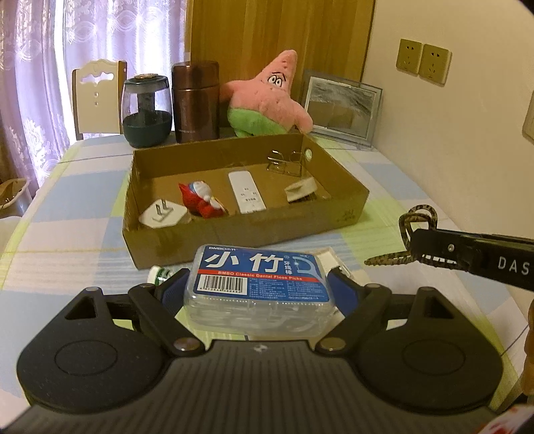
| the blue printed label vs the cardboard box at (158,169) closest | The blue printed label. |
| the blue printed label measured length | 7 cm. |
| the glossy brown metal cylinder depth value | 46 cm. |
